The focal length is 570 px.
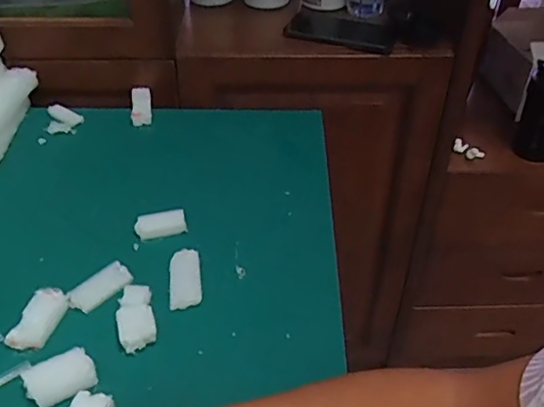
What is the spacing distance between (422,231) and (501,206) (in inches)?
5.53

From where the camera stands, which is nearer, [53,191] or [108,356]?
[108,356]

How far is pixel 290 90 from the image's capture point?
84.3 centimetres

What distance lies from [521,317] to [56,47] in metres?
0.981

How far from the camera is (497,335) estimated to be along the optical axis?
1.193 metres

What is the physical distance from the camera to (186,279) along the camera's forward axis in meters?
0.538

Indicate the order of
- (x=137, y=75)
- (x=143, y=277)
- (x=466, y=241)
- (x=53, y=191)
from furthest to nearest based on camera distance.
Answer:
(x=466, y=241) → (x=137, y=75) → (x=53, y=191) → (x=143, y=277)

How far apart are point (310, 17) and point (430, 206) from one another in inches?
14.98

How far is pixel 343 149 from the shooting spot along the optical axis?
3.033 feet

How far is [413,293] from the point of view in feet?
3.705

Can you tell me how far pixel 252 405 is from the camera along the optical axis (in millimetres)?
381

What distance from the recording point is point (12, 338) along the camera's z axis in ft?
1.575

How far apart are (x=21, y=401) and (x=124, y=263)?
0.515 ft

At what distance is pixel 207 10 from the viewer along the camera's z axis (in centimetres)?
91.6

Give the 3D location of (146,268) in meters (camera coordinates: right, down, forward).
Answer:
(-0.121, 0.063, 0.549)

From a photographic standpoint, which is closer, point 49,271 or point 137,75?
point 49,271

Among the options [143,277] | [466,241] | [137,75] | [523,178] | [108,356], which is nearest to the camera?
[108,356]

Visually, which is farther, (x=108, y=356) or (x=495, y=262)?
(x=495, y=262)

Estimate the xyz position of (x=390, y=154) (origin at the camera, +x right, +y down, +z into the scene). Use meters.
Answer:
(0.192, -0.080, 0.922)

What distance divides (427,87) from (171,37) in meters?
0.372

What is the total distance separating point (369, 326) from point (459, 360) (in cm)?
24.2

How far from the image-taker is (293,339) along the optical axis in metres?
0.497

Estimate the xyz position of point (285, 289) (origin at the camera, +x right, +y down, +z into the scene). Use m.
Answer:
(0.013, 0.081, 0.543)
